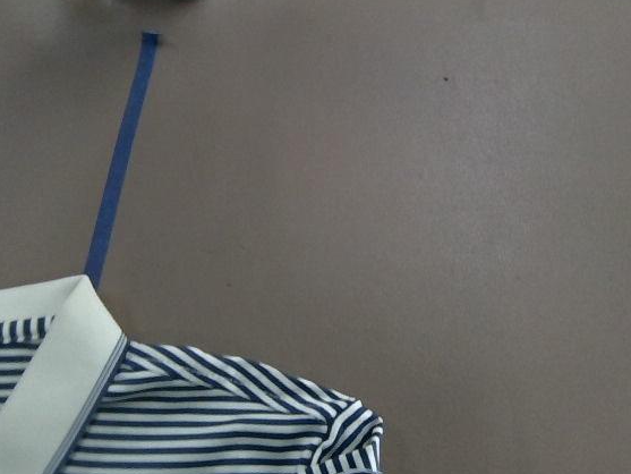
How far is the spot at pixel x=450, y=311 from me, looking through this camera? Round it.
Its depth is about 0.27 m.
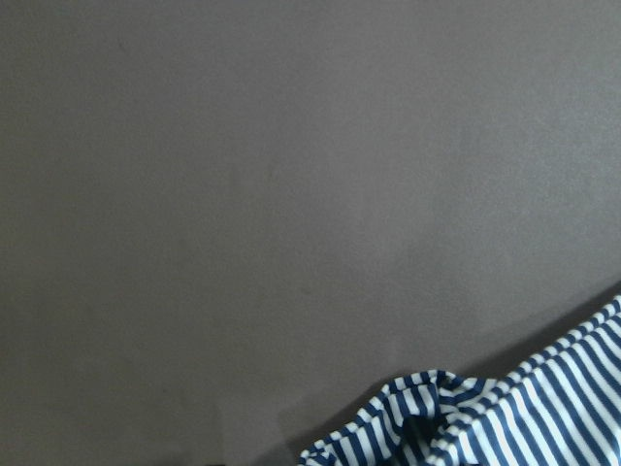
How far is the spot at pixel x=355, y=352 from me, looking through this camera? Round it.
Its depth is about 0.17 m.
